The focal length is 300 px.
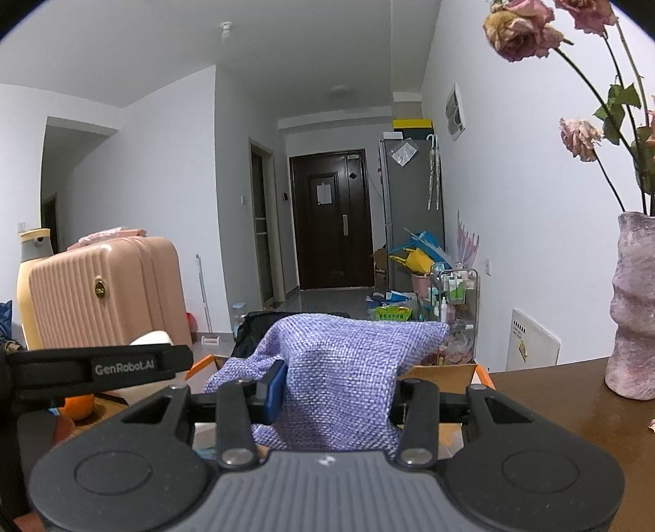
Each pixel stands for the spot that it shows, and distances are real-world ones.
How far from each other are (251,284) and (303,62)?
8.035 feet

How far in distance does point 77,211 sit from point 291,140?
3292 millimetres

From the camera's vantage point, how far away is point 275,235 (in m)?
3.93

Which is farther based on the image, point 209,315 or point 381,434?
point 209,315

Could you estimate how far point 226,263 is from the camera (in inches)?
105.55

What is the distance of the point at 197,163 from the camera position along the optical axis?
2.40m

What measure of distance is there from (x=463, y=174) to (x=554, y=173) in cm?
119.0

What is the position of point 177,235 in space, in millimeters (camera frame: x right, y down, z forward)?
(-1414, -560, 2581)

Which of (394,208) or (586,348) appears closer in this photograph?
(586,348)

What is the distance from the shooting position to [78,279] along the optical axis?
319 millimetres

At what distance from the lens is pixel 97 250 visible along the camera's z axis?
1.006 feet

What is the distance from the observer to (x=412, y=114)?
3.00m

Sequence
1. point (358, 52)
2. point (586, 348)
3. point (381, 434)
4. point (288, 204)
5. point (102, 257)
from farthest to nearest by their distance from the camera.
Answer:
point (288, 204), point (358, 52), point (586, 348), point (102, 257), point (381, 434)

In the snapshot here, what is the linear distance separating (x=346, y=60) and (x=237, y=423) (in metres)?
3.38

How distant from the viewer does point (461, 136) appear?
65.77 inches

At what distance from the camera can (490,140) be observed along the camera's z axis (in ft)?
3.99

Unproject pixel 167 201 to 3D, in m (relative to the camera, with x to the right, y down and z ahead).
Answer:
(-1.536, -0.896, 2.518)

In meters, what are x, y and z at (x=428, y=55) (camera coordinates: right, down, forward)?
(0.905, -2.165, 2.005)

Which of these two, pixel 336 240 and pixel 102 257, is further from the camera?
pixel 336 240

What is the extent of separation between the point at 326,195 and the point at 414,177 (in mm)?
2095

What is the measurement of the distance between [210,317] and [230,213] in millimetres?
1008

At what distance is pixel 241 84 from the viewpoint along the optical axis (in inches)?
106.62

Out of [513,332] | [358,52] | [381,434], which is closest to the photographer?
[381,434]
